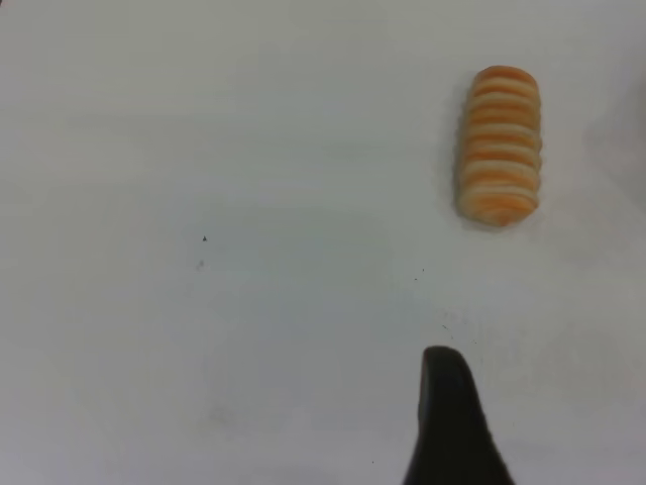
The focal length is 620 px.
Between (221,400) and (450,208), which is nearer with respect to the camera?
(221,400)

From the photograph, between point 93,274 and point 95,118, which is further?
point 95,118

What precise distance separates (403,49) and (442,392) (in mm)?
512

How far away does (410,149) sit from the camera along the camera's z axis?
52.7 cm

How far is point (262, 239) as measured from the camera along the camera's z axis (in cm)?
48.2

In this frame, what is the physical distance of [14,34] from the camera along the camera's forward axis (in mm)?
540

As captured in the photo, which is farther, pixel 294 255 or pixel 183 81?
pixel 183 81

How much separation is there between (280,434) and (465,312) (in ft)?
0.542

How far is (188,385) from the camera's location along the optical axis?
1.419ft

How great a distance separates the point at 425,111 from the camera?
544 millimetres

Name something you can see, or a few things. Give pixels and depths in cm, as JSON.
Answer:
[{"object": "bread", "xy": [500, 144], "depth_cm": 48.8}]

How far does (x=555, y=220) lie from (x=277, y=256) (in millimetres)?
230

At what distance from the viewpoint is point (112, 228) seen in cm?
47.5

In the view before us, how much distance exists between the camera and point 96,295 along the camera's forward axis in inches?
17.85

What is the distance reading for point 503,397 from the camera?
0.447 m

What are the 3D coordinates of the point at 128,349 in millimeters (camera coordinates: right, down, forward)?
(-142, 70, 440)

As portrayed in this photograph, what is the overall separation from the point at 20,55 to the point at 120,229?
0.629 feet

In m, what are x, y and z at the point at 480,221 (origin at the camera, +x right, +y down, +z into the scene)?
(0.122, -0.023, 0.500)
